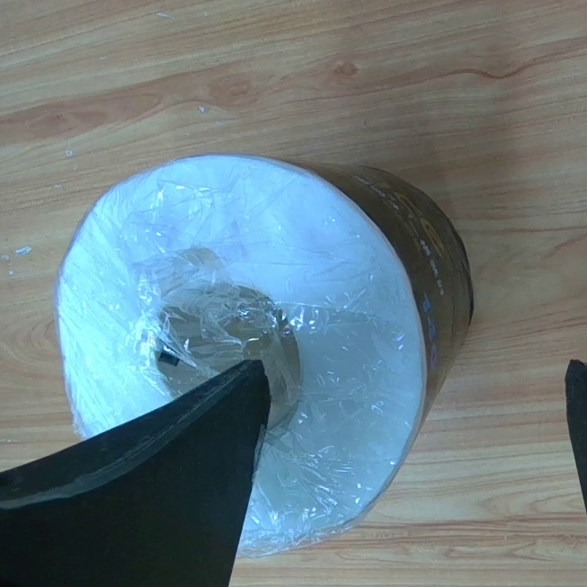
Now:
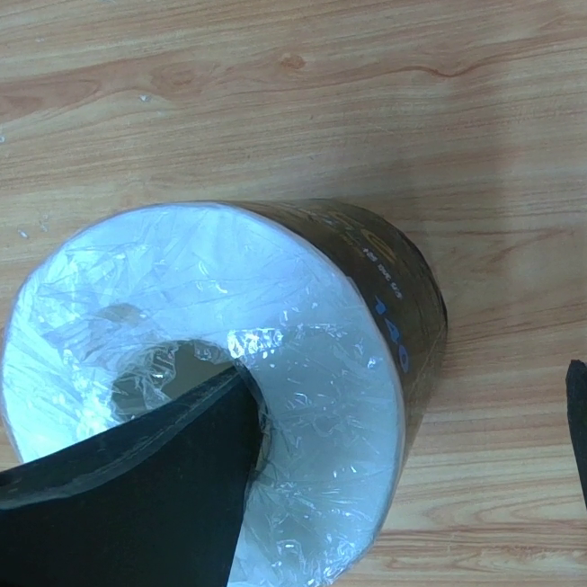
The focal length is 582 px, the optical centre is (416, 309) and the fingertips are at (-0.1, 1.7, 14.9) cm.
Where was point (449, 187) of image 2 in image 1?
[501, 186]
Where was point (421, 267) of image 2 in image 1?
[463, 266]
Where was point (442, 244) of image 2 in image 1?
[495, 242]
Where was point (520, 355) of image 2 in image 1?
[573, 349]
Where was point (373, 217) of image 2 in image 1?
[433, 208]
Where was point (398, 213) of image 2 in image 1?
[450, 212]
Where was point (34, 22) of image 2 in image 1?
[98, 41]
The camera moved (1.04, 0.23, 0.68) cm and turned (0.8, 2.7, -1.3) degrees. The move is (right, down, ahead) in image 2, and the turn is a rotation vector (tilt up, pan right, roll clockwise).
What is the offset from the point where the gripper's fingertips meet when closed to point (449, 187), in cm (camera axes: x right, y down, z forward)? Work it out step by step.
Match in image 1: (501, 186)
Lens distortion: small
Corrected for the turn = (501, 186) rotated by (-0.8, -2.7, 1.3) degrees = (476, 197)
Shift in x = 476 - 449 = 27 px
Pixels from centre = 476 - 416 = 60 px
Depth = (focal length · move right - pixels from centre · move ahead) / shift = (582 · 1.04 - 60 · 0.68) / 27 = (605.28 - 40.8) / 27 = 564.48 / 27 = 20.9 cm
Right of the camera = (x - centre x) · depth / focal length = (449 - 416) · 20.9 / 582 = 1.2 cm
Down from the camera = (y - centre y) · depth / focal length = (187 - 309) · 20.9 / 582 = -4.4 cm
Offset = (right, down, depth) - fingertips = (1.2, -4.4, 20.9) - (-0.1, 1.7, 14.9) = (1.3, -6.1, 6.0) cm
Would closing now pinch that exact spot? no
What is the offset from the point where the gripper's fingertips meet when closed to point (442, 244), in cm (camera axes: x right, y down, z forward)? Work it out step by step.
Match in image 1: (495, 242)
Lens distortion: small
Corrected for the turn = (495, 242) rotated by (-0.8, -2.7, 1.3) degrees = (469, 252)
Shift in x = 469 - 442 = 27 px
Pixels from centre = 469 - 416 = 53 px
Depth = (focal length · move right - pixels from centre · move ahead) / shift = (582 · 1.04 - 53 · 0.68) / 27 = (605.28 - 36.04) / 27 = 569.24 / 27 = 21.1 cm
Right of the camera = (x - centre x) · depth / focal length = (442 - 416) · 21.1 / 582 = 0.9 cm
Down from the camera = (y - centre y) · depth / focal length = (244 - 309) · 21.1 / 582 = -2.4 cm
Offset = (right, down, depth) - fingertips = (0.9, -2.4, 21.1) - (-0.1, 1.7, 14.9) = (1.0, -4.1, 6.2) cm
Would closing now pinch that exact spot? no
